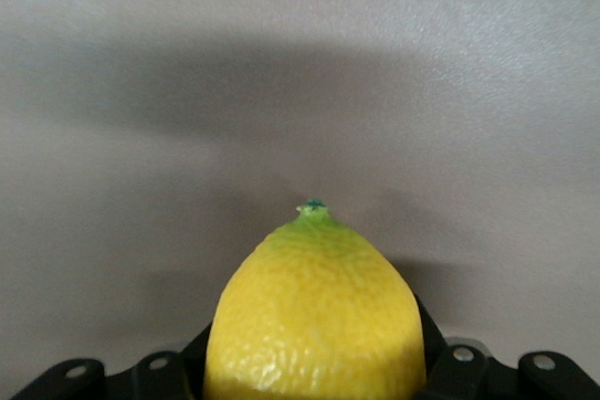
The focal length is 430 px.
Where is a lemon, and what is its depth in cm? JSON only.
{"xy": [316, 337], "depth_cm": 10.1}
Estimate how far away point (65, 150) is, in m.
0.157
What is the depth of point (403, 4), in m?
0.144
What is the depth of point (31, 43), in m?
0.149
